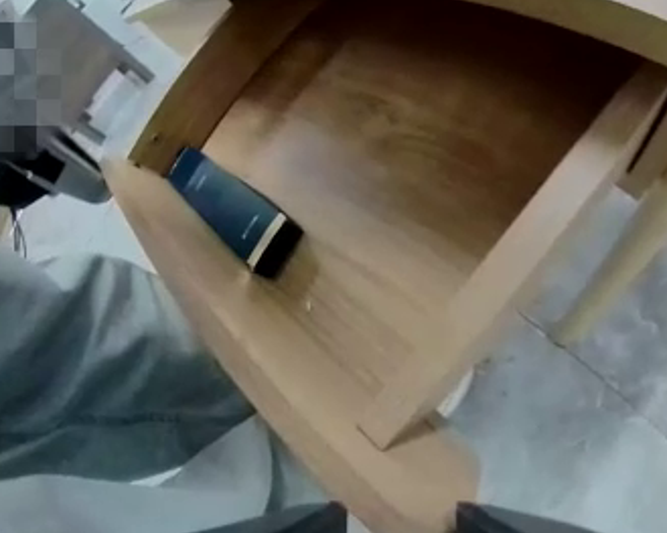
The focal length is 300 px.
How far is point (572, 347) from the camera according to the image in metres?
0.366

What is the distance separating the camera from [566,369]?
1.170 feet

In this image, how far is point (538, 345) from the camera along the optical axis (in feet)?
1.274

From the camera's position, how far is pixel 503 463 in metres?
0.341

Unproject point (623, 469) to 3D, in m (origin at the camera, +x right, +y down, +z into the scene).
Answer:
(0.426, 0.276, 0.257)

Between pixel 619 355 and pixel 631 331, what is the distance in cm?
4.7

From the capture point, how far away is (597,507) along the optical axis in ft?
0.825

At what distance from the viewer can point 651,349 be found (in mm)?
310

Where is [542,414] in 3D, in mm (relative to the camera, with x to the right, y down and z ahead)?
(306, 206, 346)

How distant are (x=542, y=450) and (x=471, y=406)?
0.432 feet

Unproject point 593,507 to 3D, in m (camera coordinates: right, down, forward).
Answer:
(0.381, 0.339, 0.254)

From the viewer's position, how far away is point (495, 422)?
0.370 meters

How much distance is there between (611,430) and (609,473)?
0.068m

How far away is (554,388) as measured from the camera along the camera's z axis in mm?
353

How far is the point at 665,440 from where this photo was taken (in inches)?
9.53
